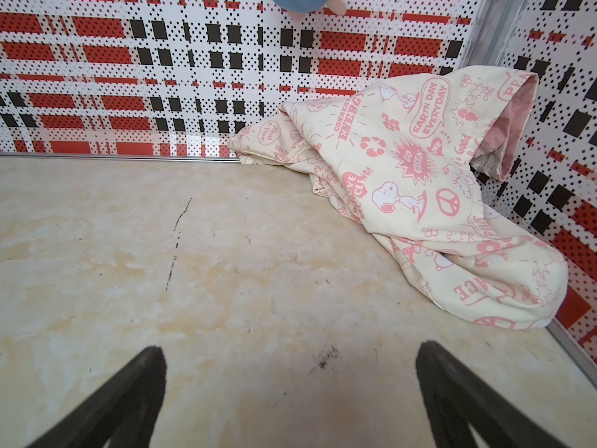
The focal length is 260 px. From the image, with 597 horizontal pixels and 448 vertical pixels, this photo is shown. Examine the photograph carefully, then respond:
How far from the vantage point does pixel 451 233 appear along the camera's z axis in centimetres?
26.4

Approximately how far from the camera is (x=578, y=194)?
0.960 feet

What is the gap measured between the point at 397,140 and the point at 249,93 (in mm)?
261

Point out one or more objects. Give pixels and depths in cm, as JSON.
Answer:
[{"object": "jacket", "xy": [417, 189], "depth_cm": 29.2}]

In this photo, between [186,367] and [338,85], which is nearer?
[186,367]

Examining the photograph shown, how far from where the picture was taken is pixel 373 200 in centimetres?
28.4

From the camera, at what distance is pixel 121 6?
356mm

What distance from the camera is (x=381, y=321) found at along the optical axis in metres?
0.241

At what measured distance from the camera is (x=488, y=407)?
0.069m

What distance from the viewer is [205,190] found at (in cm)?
37.6

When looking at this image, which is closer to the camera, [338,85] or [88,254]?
[88,254]

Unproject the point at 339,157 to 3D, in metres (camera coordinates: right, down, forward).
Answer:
(0.047, -0.071, 0.302)

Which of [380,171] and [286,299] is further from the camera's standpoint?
[380,171]

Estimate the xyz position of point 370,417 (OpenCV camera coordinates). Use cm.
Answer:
(4.9, 12.2, 18.4)

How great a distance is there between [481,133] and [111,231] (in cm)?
47.4

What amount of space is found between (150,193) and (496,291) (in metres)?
0.405

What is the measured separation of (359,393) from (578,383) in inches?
6.92

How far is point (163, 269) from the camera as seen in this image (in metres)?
0.263
